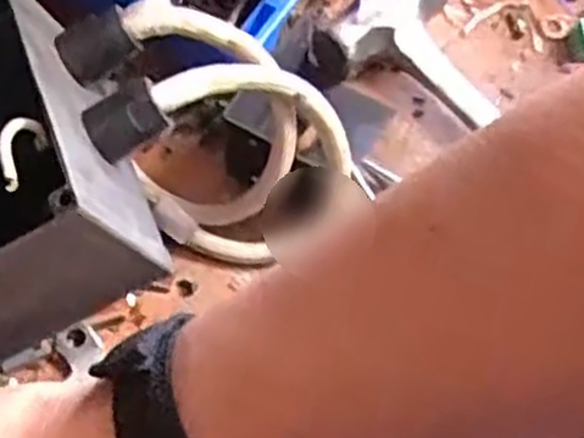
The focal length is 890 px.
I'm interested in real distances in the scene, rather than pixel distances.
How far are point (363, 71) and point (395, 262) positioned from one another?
0.335 meters

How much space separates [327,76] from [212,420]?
13.12 inches

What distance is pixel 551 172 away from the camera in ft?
0.674

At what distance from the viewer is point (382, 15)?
542mm

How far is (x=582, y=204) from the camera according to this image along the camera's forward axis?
203 millimetres

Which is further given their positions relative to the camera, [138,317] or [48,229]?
[138,317]

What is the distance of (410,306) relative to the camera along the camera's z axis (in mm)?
220

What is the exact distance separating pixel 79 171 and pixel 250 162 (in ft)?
0.625

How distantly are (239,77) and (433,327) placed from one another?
0.694 feet

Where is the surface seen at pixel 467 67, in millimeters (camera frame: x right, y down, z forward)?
(110, -95, 571)

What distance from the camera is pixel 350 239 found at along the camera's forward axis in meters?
0.244

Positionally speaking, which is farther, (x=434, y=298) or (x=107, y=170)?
(x=107, y=170)

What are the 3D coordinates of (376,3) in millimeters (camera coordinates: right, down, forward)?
(50, -129, 542)

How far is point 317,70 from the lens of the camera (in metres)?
0.540

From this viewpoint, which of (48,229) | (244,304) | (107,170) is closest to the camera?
(244,304)

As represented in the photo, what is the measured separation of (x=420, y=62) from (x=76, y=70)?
0.759ft

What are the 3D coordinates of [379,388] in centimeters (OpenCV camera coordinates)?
(2.2, 4.3, 22.6)

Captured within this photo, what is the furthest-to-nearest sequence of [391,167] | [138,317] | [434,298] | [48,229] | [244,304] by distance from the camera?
[391,167]
[138,317]
[48,229]
[244,304]
[434,298]

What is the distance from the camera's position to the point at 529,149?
21.1cm

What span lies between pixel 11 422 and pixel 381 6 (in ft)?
1.178

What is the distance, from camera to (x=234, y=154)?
524 mm

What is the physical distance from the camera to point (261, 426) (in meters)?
0.235

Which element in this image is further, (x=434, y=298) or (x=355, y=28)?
(x=355, y=28)
